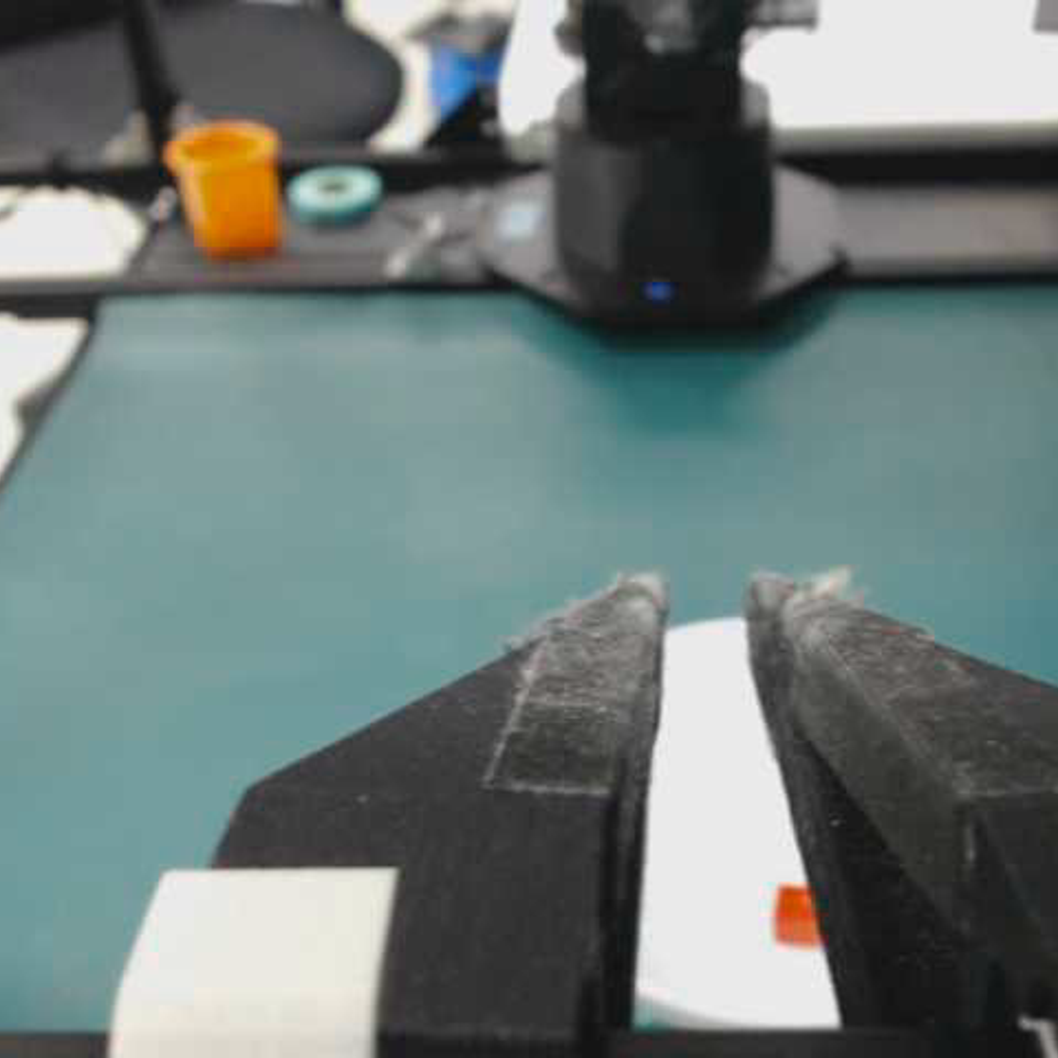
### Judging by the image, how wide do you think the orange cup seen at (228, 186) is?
5.6 centimeters

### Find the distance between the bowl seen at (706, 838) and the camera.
47.0 centimeters

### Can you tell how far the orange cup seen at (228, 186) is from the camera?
79.5 centimeters

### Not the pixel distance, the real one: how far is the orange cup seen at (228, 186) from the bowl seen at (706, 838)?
50.3 centimeters

